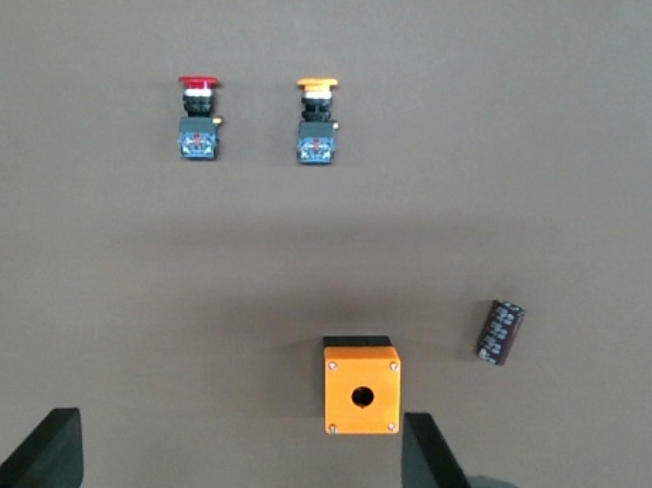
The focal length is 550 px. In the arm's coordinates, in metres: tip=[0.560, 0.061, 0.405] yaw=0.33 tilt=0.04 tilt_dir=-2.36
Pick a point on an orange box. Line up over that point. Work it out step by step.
Orange box: pixel (362, 367)
Going straight down, the gripper lands at: (283, 232)
Offset right in the picture ~ 0.076 m
Offset up in the picture ~ -0.123 m
Picture right, in the arm's axes = (cos(yaw), sin(yaw)) = (cos(0.33), sin(0.33)) = (0.946, 0.324)
Picture up, in the arm's axes = (-sin(yaw), cos(yaw)) = (-0.324, 0.946)
Move = offset right * picture right + offset up * picture up = 0.076 * (0.946, 0.324) + (-0.123) * (-0.324, 0.946) = (0.112, -0.092) m
Goal = tip + move = (0.560, 0.061) + (0.112, -0.092) = (0.672, -0.031) m
Distance to move = sqrt(0.112**2 + (-0.092)**2) = 0.145 m
Lined up already (within 0.02 m)? 0.145 >= 0.02, so no
